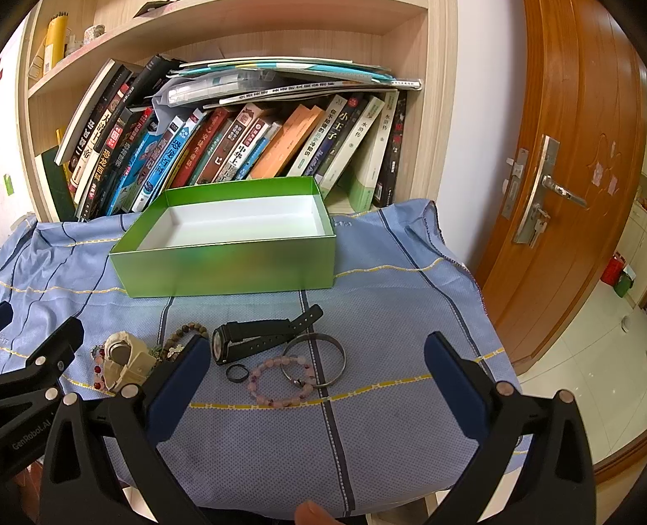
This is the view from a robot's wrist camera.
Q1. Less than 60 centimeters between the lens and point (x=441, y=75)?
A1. yes

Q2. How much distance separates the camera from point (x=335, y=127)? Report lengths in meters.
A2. around 0.383 meters

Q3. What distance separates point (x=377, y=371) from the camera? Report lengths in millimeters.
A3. around 218 millimeters

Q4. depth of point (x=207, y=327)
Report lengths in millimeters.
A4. around 254 millimeters

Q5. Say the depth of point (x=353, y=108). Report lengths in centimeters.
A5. around 36.1 centimeters

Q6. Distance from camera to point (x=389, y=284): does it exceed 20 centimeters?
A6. yes

